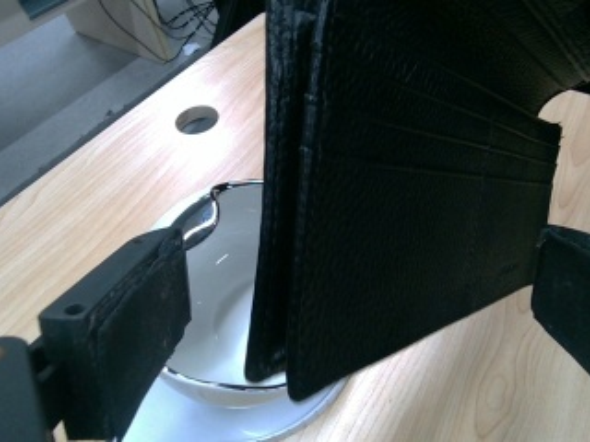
Question: What distance is there between the spot at x=251, y=367 and the spot at x=356, y=111 (inches)? Round it.
Answer: Just about 2 in.

Question: What distance is there between the spot at x=26, y=288 and the spot at x=15, y=227 (inches)? Round it.
Answer: Just about 3 in.

Question: What distance is there between the spot at x=161, y=58 and the spot at x=305, y=314 (inches)? Round it.
Answer: Just about 62 in.

Question: The spot at x=15, y=227 and the spot at x=251, y=367: which is further from the camera?
Answer: That would be the spot at x=15, y=227.

